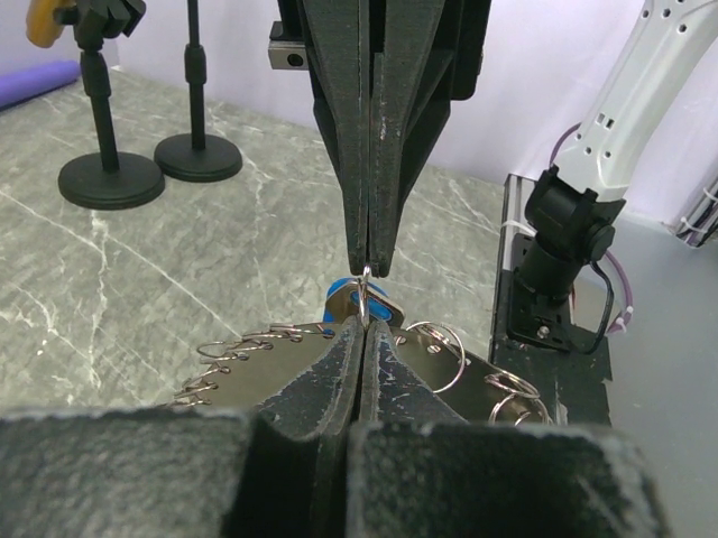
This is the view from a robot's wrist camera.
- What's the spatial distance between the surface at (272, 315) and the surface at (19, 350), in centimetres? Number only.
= 20.1
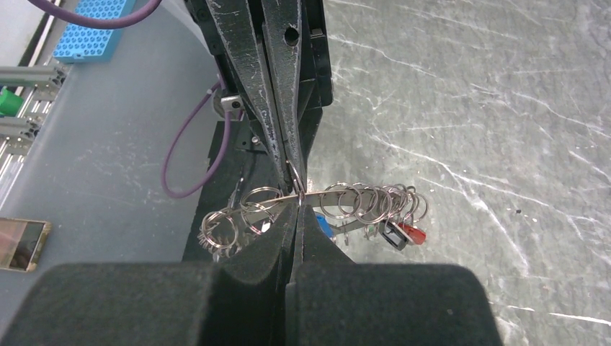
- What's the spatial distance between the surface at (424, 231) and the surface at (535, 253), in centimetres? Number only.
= 12.3
